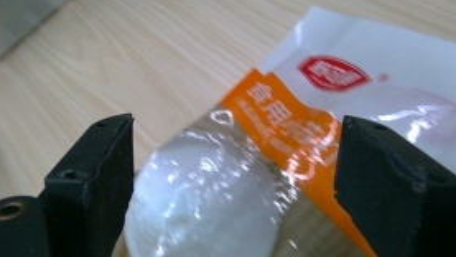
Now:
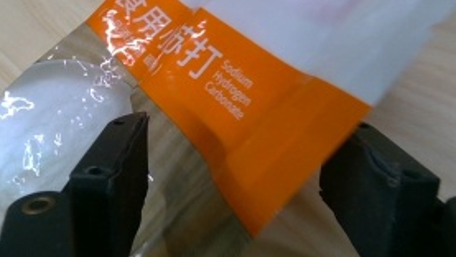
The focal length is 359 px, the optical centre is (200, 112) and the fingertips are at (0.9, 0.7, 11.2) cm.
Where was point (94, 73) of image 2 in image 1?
[232, 145]
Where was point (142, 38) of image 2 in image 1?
[268, 124]
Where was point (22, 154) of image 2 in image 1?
[173, 202]
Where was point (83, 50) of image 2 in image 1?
[222, 125]
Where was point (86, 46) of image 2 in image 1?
[222, 124]
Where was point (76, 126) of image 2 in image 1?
[219, 186]
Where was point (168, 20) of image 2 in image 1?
[288, 113]
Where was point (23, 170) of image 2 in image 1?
[177, 216]
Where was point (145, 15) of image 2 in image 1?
[270, 106]
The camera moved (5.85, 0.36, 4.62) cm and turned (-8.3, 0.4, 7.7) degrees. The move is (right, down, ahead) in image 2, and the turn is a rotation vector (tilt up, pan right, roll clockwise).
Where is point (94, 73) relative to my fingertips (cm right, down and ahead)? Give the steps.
Same point in image 1: (232, 145)
Lens distortion: small
Without the rotation = (232, 145) rotated by (8.3, -0.4, -7.7) degrees = (230, 89)
Parallax in x = 230 - 94 = 136 px
Pixels from centre = 230 - 200 = 30 px
Depth = (focal length · move right - pixels from centre · move ahead) / parallax = (359 · 5.85 - 30 · 4.62) / 136 = (2100.15 - 138.6) / 136 = 1961.55 / 136 = 14.4 cm
Right of the camera = (x - centre x) · depth / focal length = (94 - 200) · 14.4 / 359 = -4.3 cm
Down from the camera = (y - centre y) · depth / focal length = (73 - 112) · 14.4 / 359 = -1.6 cm
From the fingertips = (right, down, depth) - fingertips = (-4.3, -1.6, 14.4) - (0.9, 0.7, 11.2) = (-5.2, -2.3, 3.2) cm
Between the fingers? no
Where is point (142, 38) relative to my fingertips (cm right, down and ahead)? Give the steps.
Same point in image 1: (268, 124)
Lens distortion: small
Without the rotation = (268, 124) rotated by (8.3, -0.4, -7.7) degrees = (263, 63)
Parallax in x = 263 - 142 = 121 px
Pixels from centre = 263 - 200 = 63 px
Depth = (focal length · move right - pixels from centre · move ahead) / parallax = (359 · 5.85 - 63 · 4.62) / 121 = (2100.15 - 291.06) / 121 = 1809.09 / 121 = 15.0 cm
Right of the camera = (x - centre x) · depth / focal length = (142 - 200) · 15.0 / 359 = -2.4 cm
Down from the camera = (y - centre y) · depth / focal length = (38 - 112) · 15.0 / 359 = -3.1 cm
From the fingertips = (right, down, depth) - fingertips = (-2.4, -3.1, 15.0) - (0.9, 0.7, 11.2) = (-3.3, -3.8, 3.8) cm
Between the fingers? no
